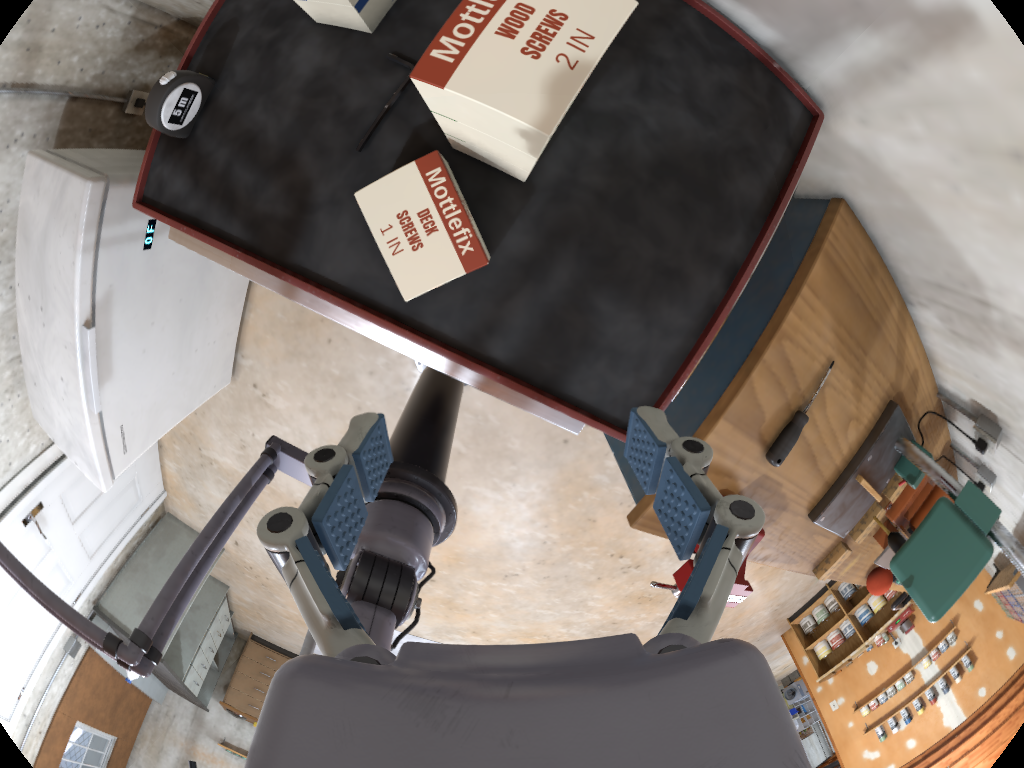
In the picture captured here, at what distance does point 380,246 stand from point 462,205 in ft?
0.223

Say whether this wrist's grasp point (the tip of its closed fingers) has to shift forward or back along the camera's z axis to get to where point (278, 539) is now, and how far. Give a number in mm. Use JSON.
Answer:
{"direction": "back", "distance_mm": 65}

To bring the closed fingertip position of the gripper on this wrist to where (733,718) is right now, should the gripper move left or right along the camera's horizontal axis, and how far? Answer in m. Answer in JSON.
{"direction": "right", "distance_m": 0.030}

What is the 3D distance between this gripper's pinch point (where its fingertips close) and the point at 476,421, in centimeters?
134.7

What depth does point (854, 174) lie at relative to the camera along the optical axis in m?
0.283

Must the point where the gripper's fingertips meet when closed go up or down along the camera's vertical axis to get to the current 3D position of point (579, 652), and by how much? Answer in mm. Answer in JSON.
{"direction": "down", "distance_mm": 18}

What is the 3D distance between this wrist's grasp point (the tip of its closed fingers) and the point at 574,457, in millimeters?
1478

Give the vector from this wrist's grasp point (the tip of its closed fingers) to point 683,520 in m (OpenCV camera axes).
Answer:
(0.051, 0.017, -0.044)

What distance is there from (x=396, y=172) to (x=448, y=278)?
0.296 feet

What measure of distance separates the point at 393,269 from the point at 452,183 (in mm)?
77

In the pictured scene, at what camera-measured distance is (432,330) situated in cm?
33.5

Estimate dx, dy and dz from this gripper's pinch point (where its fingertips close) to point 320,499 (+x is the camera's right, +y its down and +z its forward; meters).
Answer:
(-0.054, 0.011, -0.046)

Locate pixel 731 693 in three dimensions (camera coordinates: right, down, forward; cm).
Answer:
(2.9, 4.1, 3.1)

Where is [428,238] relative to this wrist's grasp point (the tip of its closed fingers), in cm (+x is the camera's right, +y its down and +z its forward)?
(-5.9, -12.8, 11.2)

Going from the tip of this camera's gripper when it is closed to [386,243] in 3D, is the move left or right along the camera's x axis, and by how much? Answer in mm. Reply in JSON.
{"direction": "left", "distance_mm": 92}

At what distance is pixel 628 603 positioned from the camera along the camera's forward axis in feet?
6.853

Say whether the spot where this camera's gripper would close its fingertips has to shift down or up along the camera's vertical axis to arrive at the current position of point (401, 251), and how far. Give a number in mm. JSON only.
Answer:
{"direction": "up", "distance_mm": 120}

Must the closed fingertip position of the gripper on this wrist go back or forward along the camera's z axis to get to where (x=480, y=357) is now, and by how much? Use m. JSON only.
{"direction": "forward", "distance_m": 0.209}

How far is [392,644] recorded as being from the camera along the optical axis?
328 millimetres

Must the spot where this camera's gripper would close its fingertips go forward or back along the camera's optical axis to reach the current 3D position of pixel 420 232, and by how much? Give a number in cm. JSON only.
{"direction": "forward", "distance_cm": 11.0}
